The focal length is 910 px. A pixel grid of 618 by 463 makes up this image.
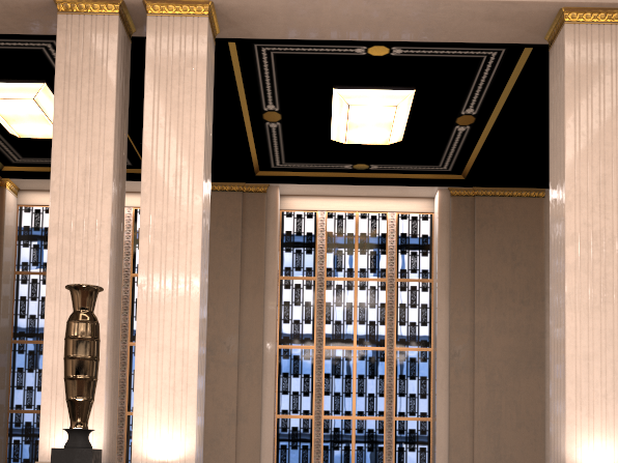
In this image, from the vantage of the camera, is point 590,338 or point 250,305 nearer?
point 590,338

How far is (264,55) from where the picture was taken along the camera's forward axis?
12.7 m

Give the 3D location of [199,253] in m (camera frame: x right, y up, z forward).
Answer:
(-1.22, -0.25, 10.32)

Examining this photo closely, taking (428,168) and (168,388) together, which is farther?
(428,168)

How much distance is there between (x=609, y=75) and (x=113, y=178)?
5734mm

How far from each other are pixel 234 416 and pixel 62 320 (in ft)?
22.5

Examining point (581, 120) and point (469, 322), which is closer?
point (581, 120)

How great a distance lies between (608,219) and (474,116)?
14.9 feet

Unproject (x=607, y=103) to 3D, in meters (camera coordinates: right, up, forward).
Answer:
(3.37, 1.43, 10.73)

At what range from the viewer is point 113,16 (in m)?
11.0

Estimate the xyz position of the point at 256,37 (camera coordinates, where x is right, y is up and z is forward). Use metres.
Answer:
(-0.64, 2.34, 11.86)

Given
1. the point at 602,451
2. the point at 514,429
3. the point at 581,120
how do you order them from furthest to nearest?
1. the point at 514,429
2. the point at 581,120
3. the point at 602,451

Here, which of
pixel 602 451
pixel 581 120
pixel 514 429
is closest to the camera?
pixel 602 451

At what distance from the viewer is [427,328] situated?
17.5 meters

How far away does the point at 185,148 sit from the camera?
34.9ft

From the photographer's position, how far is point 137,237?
17976 millimetres

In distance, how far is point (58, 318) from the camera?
10145mm

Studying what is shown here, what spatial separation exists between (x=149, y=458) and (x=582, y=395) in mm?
4808

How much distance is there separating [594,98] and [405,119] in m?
4.20

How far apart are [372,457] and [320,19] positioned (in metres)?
8.73

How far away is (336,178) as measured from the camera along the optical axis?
56.9ft

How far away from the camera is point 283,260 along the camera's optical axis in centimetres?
1784

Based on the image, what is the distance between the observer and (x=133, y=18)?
1145 centimetres
